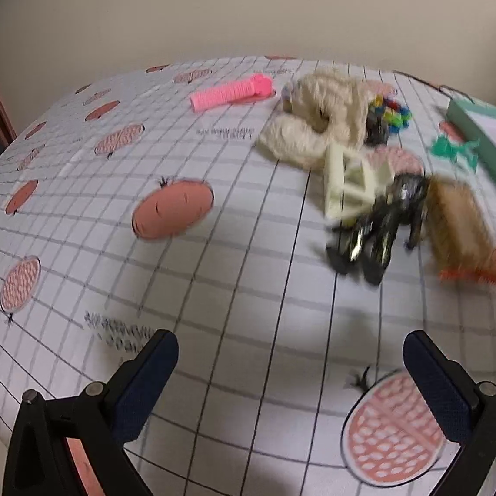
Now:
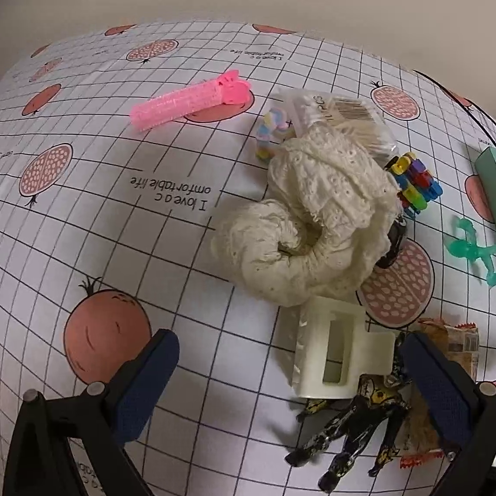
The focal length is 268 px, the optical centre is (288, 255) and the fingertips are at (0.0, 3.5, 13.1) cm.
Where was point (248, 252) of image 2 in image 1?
[284, 127]
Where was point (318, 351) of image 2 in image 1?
[338, 167]
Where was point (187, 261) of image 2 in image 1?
[241, 160]
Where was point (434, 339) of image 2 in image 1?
[432, 191]
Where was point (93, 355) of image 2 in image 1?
[159, 220]
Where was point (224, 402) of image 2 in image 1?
[271, 229]
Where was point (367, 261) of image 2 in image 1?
[358, 124]
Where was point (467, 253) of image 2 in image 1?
[446, 152]
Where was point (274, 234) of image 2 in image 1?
[300, 121]
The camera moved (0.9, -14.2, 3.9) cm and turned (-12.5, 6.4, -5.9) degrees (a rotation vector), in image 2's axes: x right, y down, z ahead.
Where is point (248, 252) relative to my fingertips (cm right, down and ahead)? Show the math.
In image 1: (284, 127)
Lens distortion: too large to triangulate
Estimated depth ≈ 13.1 cm
Right of the camera = (x − centre x) × depth ÷ focal length = (248 − 288) × 13.1 ÷ 268 = -2.0 cm
Down from the camera = (y − centre y) × depth ÷ focal length = (252 − 255) × 13.1 ÷ 268 = -0.1 cm
Offset = (right, down, depth) − fingertips = (-2.0, -0.1, 13.1) − (0.0, 3.5, 13.1) = (-2.0, -3.6, 0.0) cm
Would the fingertips close on that exact spot? no
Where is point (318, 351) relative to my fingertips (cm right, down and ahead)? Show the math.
In image 1: (338, 167)
Lens distortion: small
With the camera's turn undone = (338, 167) rotated by (12.5, -6.4, 5.9) degrees = (324, 103)
Parallax in y = 103 − 351 = -248 px
Pixels from centre = 103 − 255 = -152 px
Depth = (focal length × move down − pixels from centre × move ahead) ÷ parallax = (268 × (-14.2) − (-152) × 3.9) ÷ (-248) = (-3805.6 − (-592.8)) ÷ (-248) = -3212.8 ÷ (-248) = 13.0 cm
Right of the camera ≈ 1.5 cm
Down from the camera ≈ 4.9 cm
Offset = (right, down, depth) − fingertips = (1.5, 4.9, 13.0) − (0.0, 3.5, 13.1) = (1.5, 1.4, -0.1) cm
Would the fingertips close on that exact spot? maybe
